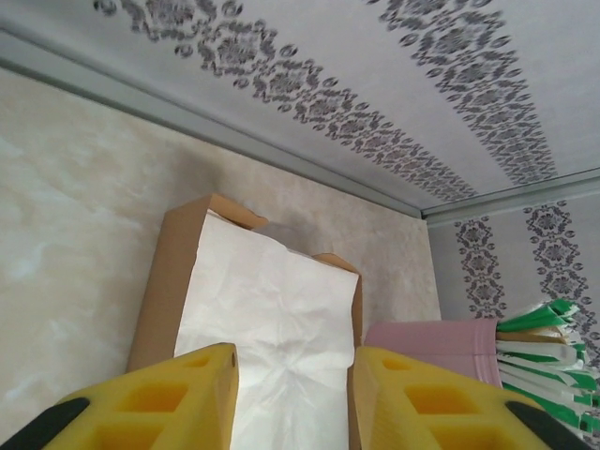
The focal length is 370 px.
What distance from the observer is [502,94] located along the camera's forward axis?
1.263 feet

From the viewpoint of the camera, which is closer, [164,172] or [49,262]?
[49,262]

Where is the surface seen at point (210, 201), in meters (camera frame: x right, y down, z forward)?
(-0.058, -0.019, 0.257)

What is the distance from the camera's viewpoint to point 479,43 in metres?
0.306

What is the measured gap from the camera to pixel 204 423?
0.210 feet

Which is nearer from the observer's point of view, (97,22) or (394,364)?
(394,364)

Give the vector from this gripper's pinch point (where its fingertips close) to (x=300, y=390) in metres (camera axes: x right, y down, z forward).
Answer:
(0.005, 0.097, 0.204)

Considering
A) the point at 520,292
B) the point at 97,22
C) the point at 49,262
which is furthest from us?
the point at 520,292

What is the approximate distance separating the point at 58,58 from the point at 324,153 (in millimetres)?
310

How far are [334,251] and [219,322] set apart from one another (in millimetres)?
236

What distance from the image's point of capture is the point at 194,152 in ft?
1.069

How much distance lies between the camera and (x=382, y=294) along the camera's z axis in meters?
0.549

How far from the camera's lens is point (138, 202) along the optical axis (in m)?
0.274

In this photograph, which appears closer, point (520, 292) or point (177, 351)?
point (177, 351)

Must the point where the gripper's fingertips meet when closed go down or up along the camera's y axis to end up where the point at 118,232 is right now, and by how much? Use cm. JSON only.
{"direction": "up", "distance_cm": 3.2}

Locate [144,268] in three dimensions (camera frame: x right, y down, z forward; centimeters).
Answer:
(-10.8, 2.9, 26.8)

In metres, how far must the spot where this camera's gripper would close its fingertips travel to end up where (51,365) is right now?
0.189

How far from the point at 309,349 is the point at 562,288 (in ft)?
1.915

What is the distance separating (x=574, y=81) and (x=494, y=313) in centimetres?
49.2

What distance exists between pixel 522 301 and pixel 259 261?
2.053ft

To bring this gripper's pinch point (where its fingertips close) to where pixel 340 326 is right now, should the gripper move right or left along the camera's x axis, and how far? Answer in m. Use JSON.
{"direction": "right", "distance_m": 0.045}

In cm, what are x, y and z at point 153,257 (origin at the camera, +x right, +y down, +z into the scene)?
(-10.5, 2.2, 27.5)

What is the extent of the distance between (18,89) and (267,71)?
0.590 feet

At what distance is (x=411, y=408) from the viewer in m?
0.062

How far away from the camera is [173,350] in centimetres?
21.9

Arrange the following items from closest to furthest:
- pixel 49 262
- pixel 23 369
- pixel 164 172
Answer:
pixel 23 369 < pixel 49 262 < pixel 164 172

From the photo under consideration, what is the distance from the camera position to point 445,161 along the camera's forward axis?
0.557 meters
